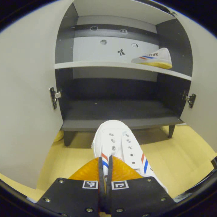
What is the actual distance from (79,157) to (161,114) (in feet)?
1.249

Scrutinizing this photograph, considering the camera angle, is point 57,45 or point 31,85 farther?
point 57,45

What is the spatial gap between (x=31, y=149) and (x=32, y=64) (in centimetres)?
17.9

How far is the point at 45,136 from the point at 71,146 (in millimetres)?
198

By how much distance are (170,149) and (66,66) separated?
1.694ft

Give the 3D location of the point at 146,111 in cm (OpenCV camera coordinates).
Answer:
(16.2, 1.4, 38.7)

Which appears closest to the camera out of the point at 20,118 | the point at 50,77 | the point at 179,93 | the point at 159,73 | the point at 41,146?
the point at 20,118

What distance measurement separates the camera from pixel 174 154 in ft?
0.956

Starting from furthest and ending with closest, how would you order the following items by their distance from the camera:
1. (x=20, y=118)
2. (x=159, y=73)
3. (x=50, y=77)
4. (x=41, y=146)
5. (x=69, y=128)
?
1. (x=159, y=73)
2. (x=69, y=128)
3. (x=50, y=77)
4. (x=41, y=146)
5. (x=20, y=118)

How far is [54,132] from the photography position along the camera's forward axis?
22.8cm

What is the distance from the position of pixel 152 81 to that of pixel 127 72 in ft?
0.583

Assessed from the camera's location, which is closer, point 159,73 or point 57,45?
point 57,45

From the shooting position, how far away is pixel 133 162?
12.1 cm

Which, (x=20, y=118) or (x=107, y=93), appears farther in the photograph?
(x=107, y=93)

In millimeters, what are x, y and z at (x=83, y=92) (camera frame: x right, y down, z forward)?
(-135, -98, 505)

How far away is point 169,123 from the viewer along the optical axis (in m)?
0.305

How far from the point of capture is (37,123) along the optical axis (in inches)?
6.11

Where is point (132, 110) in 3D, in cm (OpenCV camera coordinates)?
(9.8, 1.1, 39.0)

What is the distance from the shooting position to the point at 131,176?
0.076 m

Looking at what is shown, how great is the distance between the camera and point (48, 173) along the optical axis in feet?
0.692

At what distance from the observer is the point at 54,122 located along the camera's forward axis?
9.17 inches

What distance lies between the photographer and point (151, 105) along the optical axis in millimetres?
450

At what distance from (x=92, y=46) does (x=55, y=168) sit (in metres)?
0.654
